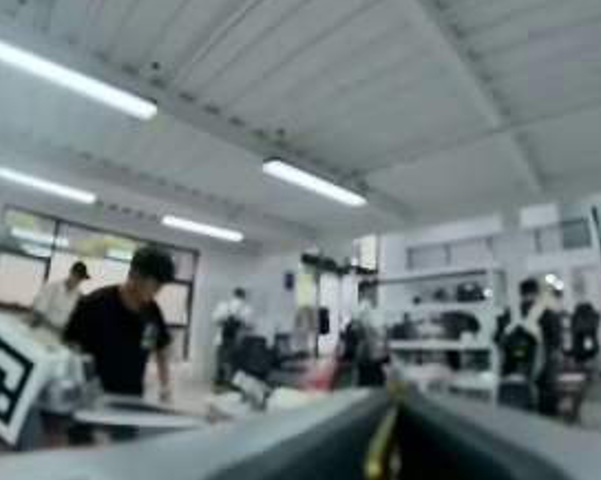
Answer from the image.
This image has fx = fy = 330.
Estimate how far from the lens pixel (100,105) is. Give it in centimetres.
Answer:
Maybe 285.4 centimetres.
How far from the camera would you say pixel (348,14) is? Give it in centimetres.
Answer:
That's 170.1 centimetres.
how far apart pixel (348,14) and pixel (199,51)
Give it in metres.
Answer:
The distance is about 1.052 metres.
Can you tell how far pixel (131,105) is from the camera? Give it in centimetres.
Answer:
Roughly 218.3 centimetres.
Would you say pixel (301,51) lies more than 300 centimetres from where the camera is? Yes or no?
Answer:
No.
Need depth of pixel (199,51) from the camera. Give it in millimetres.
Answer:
Around 2142 millimetres.
